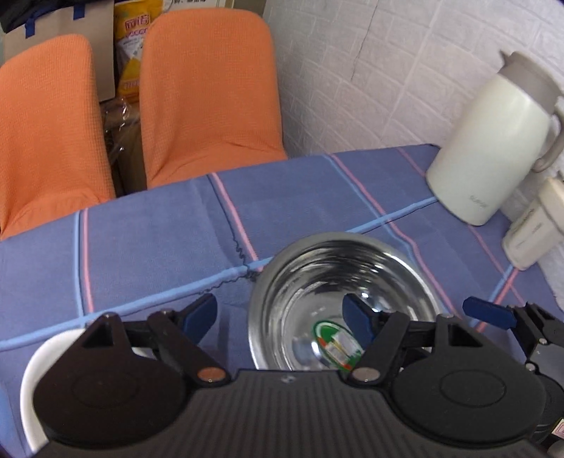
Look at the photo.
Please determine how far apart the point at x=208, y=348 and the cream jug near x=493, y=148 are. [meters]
Estimated: 0.372 m.
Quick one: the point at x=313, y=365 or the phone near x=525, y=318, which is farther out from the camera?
I'd need a view that shows the phone, and this one doesn't.
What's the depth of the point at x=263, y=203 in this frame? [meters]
The camera is 0.258 m from the point at x=263, y=203.
